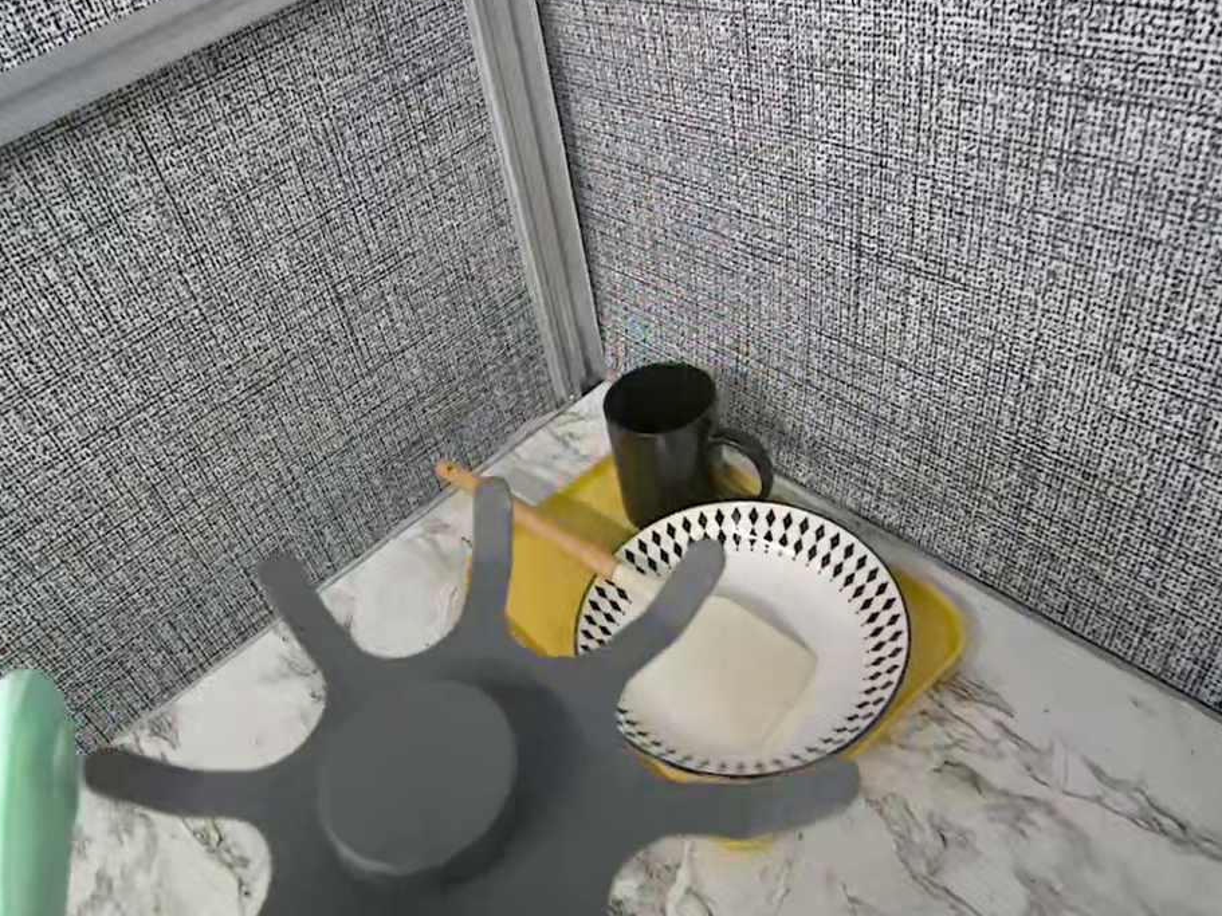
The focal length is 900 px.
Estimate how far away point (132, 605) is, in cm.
73.5
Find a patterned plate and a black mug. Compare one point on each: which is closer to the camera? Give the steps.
Patterned plate: at (804, 571), depth: about 62.6 cm
Black mug: at (660, 404), depth: about 69.6 cm
Depths: 62.6 < 69.6
Closer: patterned plate
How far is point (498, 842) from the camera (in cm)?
11.0
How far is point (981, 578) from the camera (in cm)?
62.8
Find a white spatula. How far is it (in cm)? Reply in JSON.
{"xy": [723, 683], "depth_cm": 59.3}
